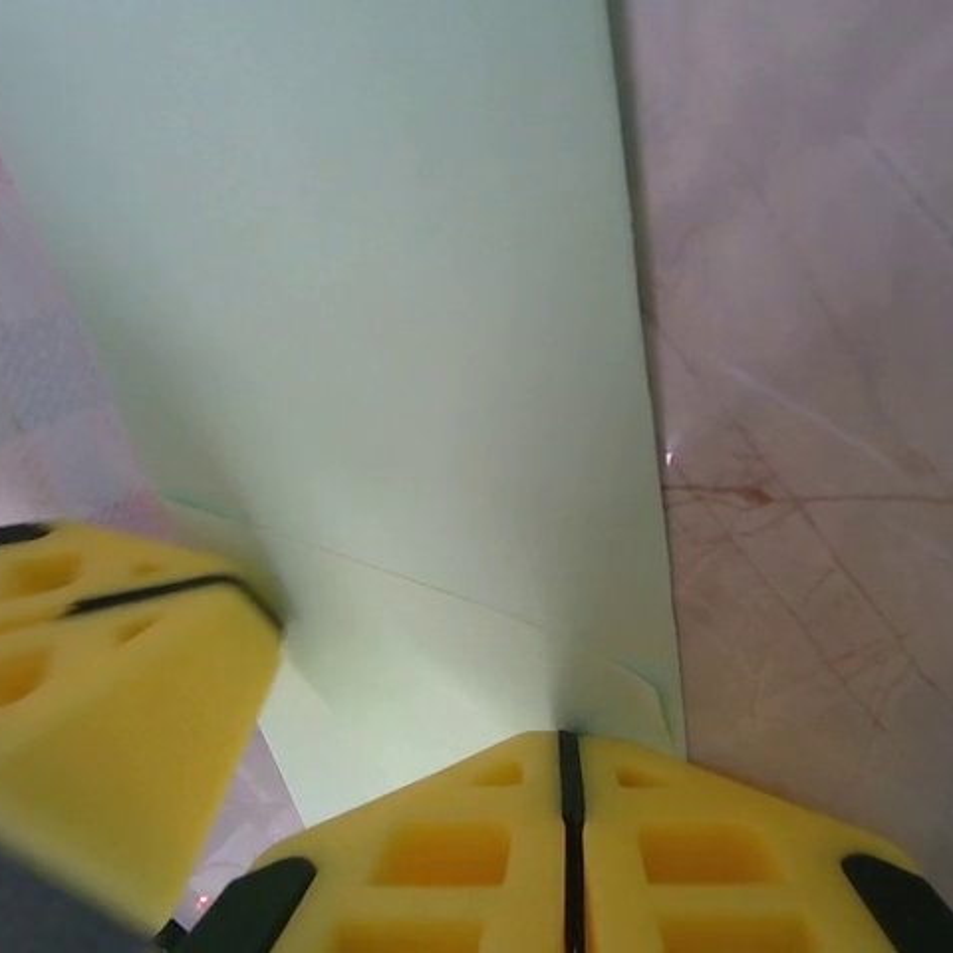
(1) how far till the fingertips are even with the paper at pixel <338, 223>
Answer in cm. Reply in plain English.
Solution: Something like 0.7 cm.
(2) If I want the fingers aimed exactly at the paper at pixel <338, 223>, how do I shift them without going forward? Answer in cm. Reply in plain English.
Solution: That's 2.2 cm to the left and 6.2 cm up.
